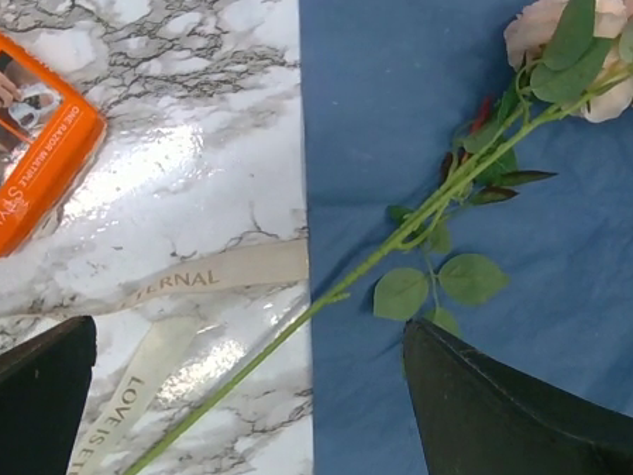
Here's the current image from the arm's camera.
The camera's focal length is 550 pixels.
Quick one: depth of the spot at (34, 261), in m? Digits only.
0.312

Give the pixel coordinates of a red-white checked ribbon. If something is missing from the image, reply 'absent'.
absent

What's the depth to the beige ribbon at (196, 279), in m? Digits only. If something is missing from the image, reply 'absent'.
0.320

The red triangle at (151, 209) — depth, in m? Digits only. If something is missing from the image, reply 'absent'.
absent

